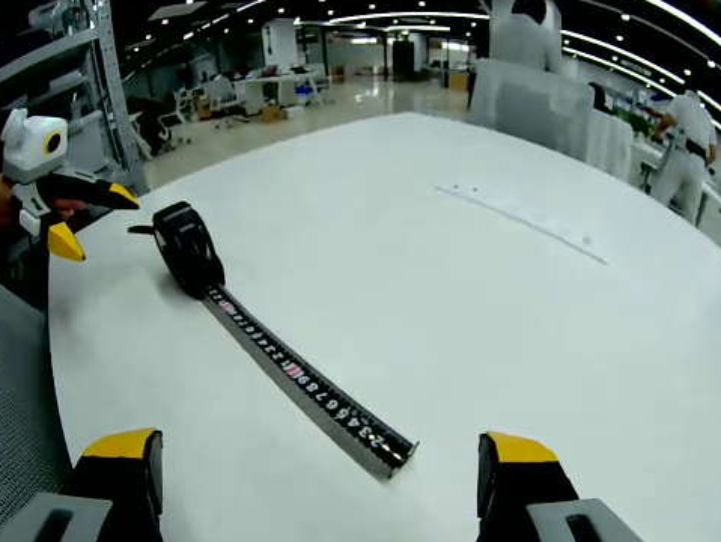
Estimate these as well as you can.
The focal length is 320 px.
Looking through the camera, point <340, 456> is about 0.172 meters away.
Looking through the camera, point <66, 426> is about 0.161 meters away.
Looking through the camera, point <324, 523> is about 0.138 meters away.
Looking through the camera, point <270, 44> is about 4.613 meters away.
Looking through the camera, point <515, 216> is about 0.396 meters away.
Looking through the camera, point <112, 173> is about 0.920 meters away.
